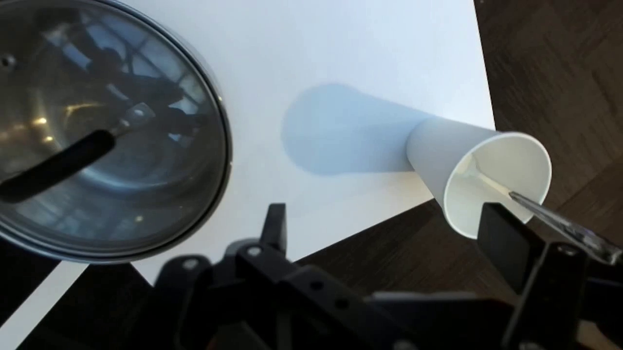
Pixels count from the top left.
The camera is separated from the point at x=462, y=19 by 13.1 in.
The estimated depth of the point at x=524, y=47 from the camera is 44.9 in.
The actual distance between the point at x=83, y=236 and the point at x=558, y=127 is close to 57.7 in.
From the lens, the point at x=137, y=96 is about 12.1 in away.
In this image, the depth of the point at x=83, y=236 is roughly 12.4 in.
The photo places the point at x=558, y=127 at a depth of 50.4 in.
